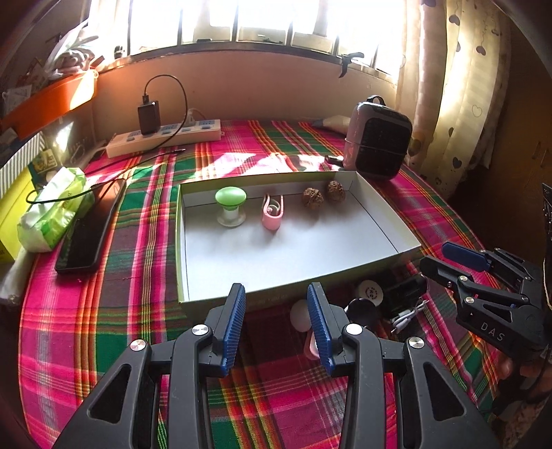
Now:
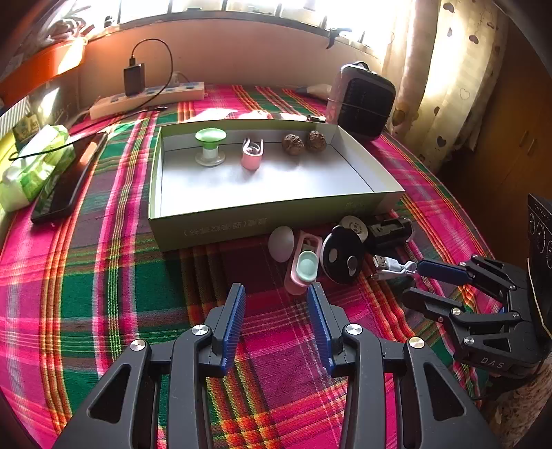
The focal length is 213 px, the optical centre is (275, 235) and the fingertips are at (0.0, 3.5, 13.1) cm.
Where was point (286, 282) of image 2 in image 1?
[305, 348]
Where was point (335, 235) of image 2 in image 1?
[352, 308]
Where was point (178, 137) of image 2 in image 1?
[198, 194]
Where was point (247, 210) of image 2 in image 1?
[271, 292]
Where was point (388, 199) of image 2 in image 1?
[405, 257]
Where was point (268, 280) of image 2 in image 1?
[290, 347]
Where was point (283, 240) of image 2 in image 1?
[304, 312]
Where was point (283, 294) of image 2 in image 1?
[302, 359]
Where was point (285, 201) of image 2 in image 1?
[304, 281]
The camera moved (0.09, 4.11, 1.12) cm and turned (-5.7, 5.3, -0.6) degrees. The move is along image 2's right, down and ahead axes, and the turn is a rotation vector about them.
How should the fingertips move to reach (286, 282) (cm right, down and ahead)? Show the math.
Match in image 1: (305, 348)
Lens distortion: too large to triangulate
Depth by eye ≈ 14.4 cm
Right of the camera = (x − centre x) × depth ÷ focal length = (286 − 275) × 14.4 ÷ 213 = 0.7 cm
Down from the camera = (y − centre y) × depth ÷ focal length = (282 − 235) × 14.4 ÷ 213 = 3.2 cm
Offset = (right, down, depth) − fingertips = (0.7, 3.2, 14.4) − (0.0, 3.5, 13.1) = (0.7, -0.3, 1.3) cm
Between the fingers? maybe
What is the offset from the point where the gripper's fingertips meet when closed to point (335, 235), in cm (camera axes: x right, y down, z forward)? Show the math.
Match in image 1: (352, 308)
Lens distortion: too large to triangulate
Depth by eye ≈ 14.5 cm
Right of the camera = (x − centre x) × depth ÷ focal length = (335 − 275) × 14.5 ÷ 213 = 4.1 cm
Down from the camera = (y − centre y) × depth ÷ focal length = (235 − 235) × 14.5 ÷ 213 = 0.0 cm
Offset = (right, down, depth) − fingertips = (4.1, 0.0, 14.5) − (0.0, 3.5, 13.1) = (4.1, -3.5, 1.4) cm
Between the fingers? no
